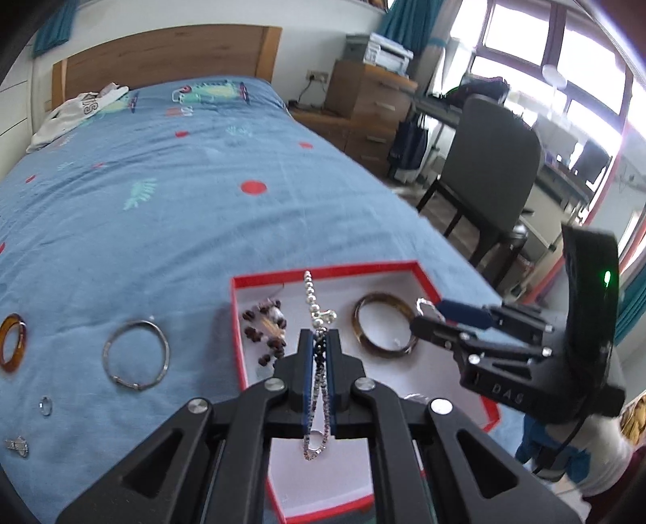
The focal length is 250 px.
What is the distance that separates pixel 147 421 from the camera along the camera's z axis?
131mm

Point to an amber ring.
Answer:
[11,343]

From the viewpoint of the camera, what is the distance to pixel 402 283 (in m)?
0.280

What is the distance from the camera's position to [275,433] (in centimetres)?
6.2

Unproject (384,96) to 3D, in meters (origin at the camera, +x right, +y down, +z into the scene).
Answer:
(0.425, -1.158, 1.306)

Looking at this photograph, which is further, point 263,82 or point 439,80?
point 439,80

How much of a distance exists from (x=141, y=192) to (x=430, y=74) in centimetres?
193.0

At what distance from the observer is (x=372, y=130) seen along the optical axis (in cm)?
148.6

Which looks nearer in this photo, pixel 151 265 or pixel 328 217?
pixel 151 265

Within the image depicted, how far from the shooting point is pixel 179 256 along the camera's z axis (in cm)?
25.1

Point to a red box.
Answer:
(323,269)

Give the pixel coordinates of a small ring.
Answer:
[45,405]

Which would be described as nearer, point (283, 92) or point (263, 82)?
point (263, 82)

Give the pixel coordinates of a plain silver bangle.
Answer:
(135, 354)

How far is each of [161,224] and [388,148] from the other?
1.762 m

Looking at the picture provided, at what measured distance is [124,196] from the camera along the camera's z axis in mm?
304

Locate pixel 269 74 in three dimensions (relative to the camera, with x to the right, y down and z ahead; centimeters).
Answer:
(-32.5, -126.5, 119.2)

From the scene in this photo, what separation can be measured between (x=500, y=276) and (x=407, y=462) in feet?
4.628

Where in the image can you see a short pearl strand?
(311, 294)

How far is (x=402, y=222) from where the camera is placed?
40.2 centimetres

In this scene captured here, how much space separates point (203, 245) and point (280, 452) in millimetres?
235

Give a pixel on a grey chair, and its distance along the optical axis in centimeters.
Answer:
(484, 161), 70.6 centimeters

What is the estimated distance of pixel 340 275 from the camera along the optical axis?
251 millimetres
